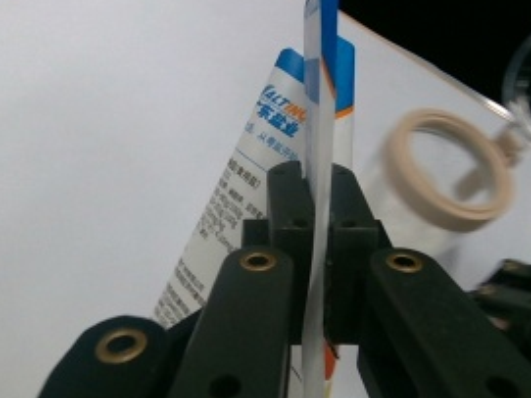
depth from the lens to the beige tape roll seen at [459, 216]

The camera is 9.0 in from the beige tape roll seen at [459, 216].

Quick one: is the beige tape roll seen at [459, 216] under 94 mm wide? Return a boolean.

true

